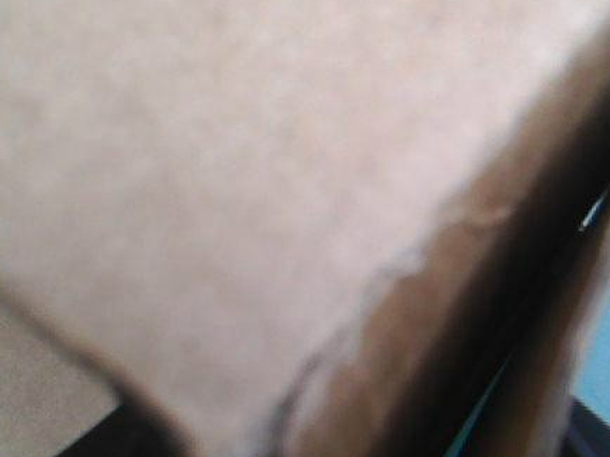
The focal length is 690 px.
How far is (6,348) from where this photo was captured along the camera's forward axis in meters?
0.265

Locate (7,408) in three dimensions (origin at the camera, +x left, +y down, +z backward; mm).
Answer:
(107, 65, -258)

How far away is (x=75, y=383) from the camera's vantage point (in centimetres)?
25.6

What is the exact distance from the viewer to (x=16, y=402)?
25.8 cm

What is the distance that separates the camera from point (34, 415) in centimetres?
25.6

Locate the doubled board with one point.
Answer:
(252, 146)

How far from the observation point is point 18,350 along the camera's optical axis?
264 mm

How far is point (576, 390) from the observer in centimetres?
22.1

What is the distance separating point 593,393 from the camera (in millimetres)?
220

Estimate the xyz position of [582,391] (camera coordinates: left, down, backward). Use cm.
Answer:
(-9.0, 5.3, -22.1)

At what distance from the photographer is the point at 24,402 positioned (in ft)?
0.846
